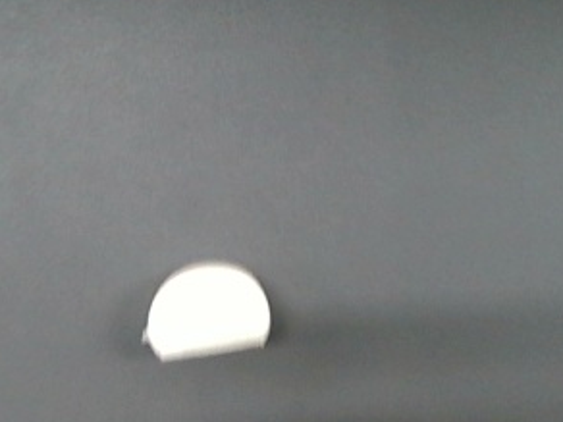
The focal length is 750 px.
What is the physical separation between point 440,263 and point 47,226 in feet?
0.704

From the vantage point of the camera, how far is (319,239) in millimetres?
410

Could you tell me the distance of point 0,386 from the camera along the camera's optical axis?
39.2 centimetres

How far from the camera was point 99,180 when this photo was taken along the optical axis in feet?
1.298

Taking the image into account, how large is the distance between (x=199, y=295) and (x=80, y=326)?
2.86 inches

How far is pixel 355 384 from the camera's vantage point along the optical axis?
0.414 m

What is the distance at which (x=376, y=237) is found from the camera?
0.413 meters

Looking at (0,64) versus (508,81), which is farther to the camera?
(508,81)

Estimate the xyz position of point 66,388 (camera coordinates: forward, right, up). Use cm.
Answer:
(39.6, -11.8, -9.8)

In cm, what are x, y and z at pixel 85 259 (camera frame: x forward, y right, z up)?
(39.6, -10.6, -2.6)

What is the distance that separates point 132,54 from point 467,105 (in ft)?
0.591

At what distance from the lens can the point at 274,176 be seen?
16.00 inches

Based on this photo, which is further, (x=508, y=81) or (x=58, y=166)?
(x=508, y=81)

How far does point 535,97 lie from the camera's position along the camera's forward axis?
1.381ft

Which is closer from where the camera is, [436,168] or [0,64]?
[0,64]

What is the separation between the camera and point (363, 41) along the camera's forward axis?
41.0 cm

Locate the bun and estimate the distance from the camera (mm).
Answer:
[209,311], 377 mm

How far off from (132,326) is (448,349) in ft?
0.577
